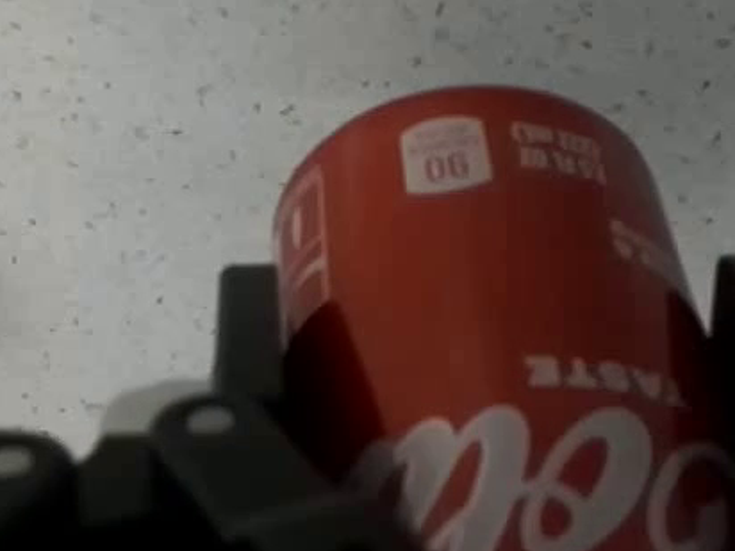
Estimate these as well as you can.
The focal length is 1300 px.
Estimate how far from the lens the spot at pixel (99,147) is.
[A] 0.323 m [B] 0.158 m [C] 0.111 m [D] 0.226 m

A

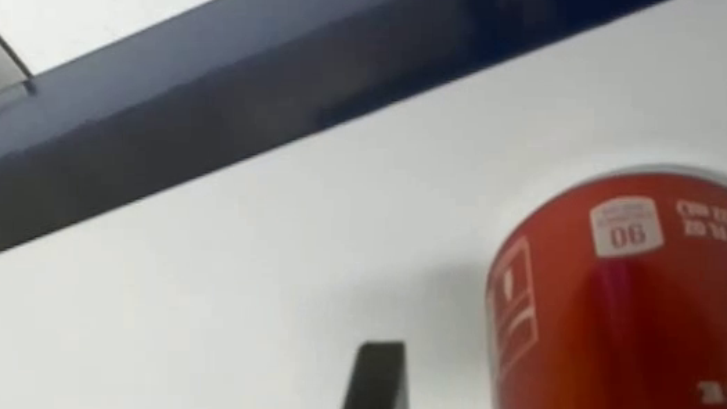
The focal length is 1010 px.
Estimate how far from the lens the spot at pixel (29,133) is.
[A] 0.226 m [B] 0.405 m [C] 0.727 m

A

